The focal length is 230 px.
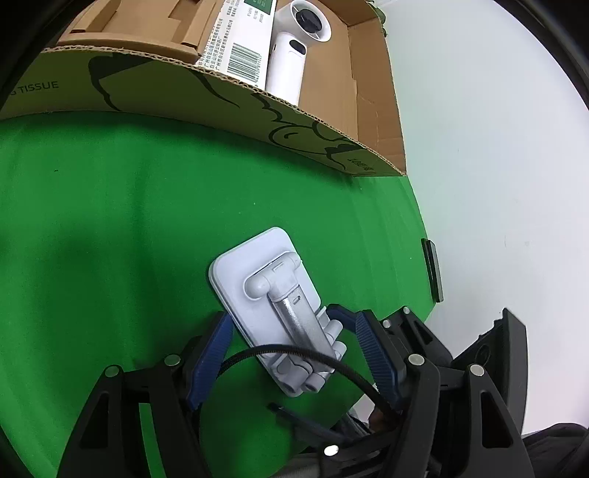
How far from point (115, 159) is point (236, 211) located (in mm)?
93

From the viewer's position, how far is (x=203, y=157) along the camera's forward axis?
0.142 meters

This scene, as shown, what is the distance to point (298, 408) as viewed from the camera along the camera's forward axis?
15.8 centimetres

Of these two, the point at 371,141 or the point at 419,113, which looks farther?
the point at 419,113

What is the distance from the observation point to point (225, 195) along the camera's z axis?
0.151 meters

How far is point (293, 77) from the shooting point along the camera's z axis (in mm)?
169

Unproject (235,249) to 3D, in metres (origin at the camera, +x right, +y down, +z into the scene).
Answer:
(-0.035, -0.005, 0.129)

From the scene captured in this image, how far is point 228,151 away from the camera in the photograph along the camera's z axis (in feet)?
0.516

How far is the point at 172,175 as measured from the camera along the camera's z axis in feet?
0.408

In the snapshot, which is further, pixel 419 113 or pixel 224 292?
pixel 419 113

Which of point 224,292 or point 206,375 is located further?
point 224,292

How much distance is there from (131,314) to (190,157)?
10.7cm

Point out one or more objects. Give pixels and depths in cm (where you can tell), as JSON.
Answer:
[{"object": "low cardboard box", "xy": [165, 84]}, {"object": "white folded phone stand", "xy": [258, 289], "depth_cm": 12.6}, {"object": "white handheld fan", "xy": [294, 55]}, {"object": "printed white carton", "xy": [239, 43]}, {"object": "green cloth", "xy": [110, 221], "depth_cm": 9.4}]

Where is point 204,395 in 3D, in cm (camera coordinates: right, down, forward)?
(-3.6, 5.4, 7.4)

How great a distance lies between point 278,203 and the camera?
184 mm

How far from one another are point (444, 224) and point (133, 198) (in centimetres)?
75.6

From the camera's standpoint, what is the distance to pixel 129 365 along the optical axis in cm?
8.7

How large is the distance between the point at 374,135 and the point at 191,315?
1.020 ft
